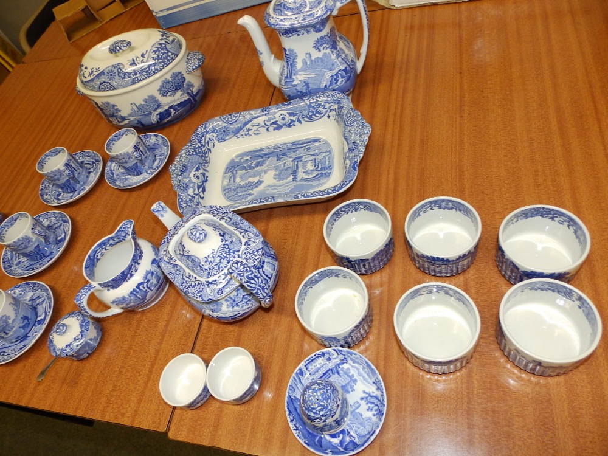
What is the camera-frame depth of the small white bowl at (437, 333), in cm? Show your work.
Opposite edges: (437, 281), (437, 373)
Actual size across the line of sight: about 15.8 cm
Size in the image = 373 - 281 = 92 px
Focal length: about 450 px
Distance = focal length * actual size / size in the image = 450 * 15.8 / 92 = 77.3 cm
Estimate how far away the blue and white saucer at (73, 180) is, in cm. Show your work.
Opposite edges: (36, 168), (102, 168)
Actual size across the line of sight: about 18.6 cm
Size in the image = 102 - 36 = 66 px
Distance = focal length * actual size / size in the image = 450 * 18.6 / 66 = 126.8 cm
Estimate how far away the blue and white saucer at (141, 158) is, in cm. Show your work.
Opposite edges: (104, 148), (170, 148)
Actual size across the line of sight: about 18.0 cm
Size in the image = 170 - 104 = 66 px
Distance = focal length * actual size / size in the image = 450 * 18.0 / 66 = 122.7 cm
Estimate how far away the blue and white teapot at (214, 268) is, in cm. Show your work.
Opposite edges: (159, 261), (278, 261)
Actual size across the line of sight: about 20.9 cm
Size in the image = 278 - 159 = 119 px
Distance = focal length * actual size / size in the image = 450 * 20.9 / 119 = 79.0 cm
